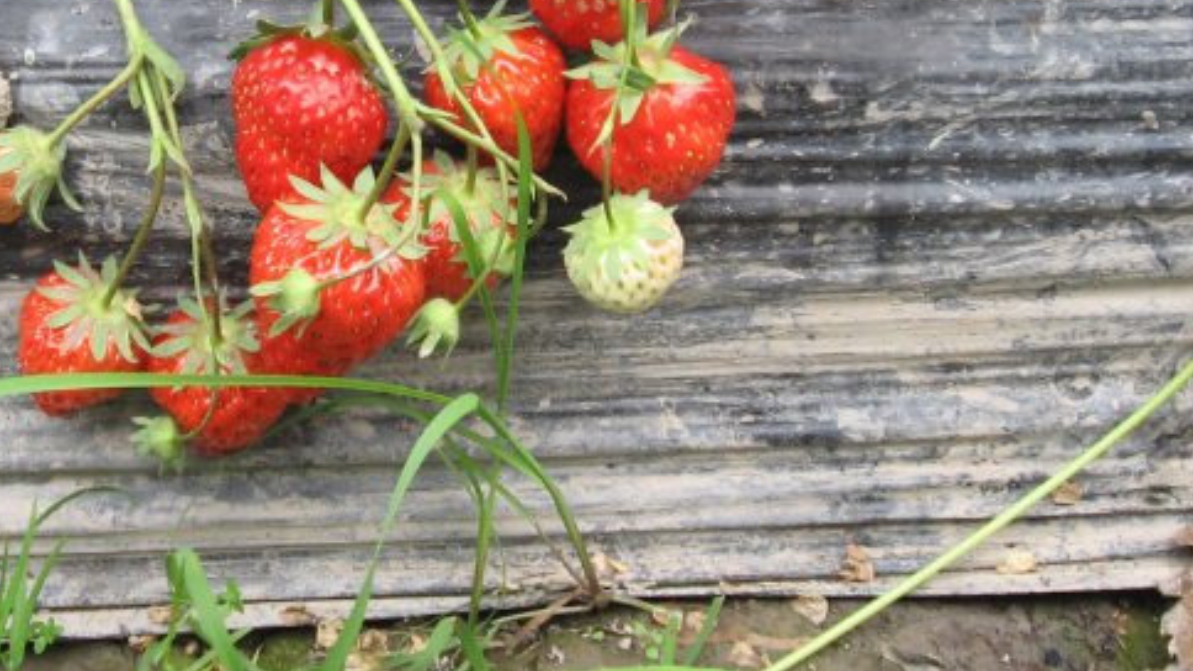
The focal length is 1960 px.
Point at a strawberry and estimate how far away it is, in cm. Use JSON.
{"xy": [331, 279], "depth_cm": 34.2}
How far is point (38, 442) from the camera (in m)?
0.405
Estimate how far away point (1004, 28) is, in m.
0.406
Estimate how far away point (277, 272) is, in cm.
34.8
